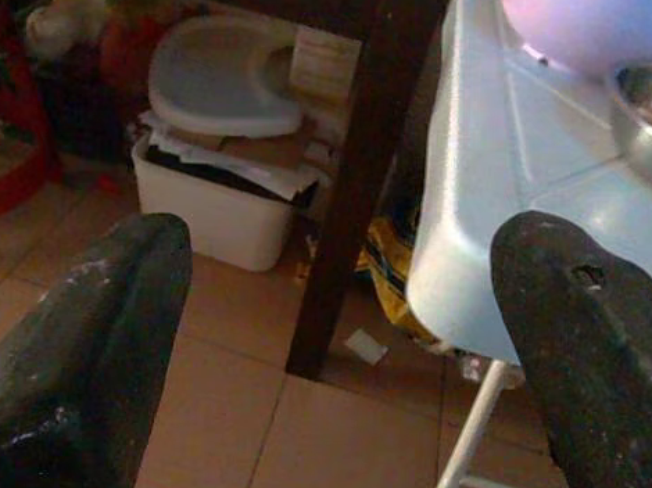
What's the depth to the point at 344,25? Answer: roughly 558mm
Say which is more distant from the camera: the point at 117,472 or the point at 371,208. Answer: the point at 371,208
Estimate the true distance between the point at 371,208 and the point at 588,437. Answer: roughly 631mm
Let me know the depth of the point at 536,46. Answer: roughly 340mm
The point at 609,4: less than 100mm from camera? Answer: no
